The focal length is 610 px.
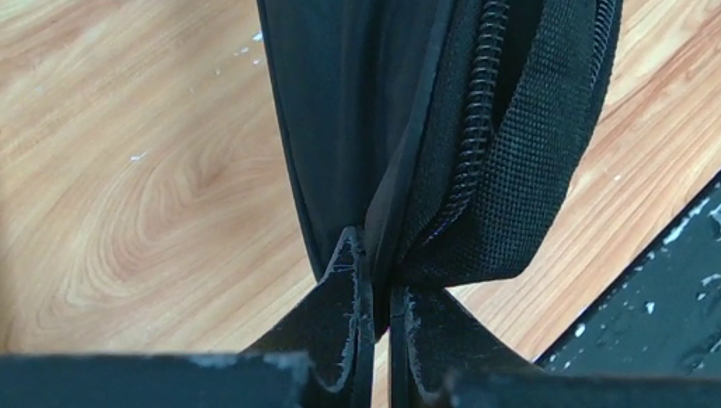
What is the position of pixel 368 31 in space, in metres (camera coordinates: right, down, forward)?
(0.002, -0.042, 0.147)

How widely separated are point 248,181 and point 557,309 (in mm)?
169

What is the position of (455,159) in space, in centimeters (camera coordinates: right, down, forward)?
(1.7, -0.8, 10.7)

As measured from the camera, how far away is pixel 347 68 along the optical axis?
0.151 meters

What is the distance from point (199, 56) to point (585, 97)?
210 millimetres

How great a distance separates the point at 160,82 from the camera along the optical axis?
0.904 ft

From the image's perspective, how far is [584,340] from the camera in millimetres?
313

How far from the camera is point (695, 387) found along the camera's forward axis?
0.108ft

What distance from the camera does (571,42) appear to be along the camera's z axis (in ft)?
0.359

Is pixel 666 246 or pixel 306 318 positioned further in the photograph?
pixel 666 246

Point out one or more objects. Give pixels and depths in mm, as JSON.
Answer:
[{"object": "webbing strap", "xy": [546, 107], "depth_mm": 109}]

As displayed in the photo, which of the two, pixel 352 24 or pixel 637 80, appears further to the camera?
pixel 637 80

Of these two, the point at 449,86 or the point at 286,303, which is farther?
the point at 286,303

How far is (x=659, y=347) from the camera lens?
32.1 cm

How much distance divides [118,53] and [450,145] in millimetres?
214

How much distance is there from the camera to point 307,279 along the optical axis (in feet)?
0.941

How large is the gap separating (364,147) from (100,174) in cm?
17.1

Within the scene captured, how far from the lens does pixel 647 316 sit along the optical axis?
1.054ft
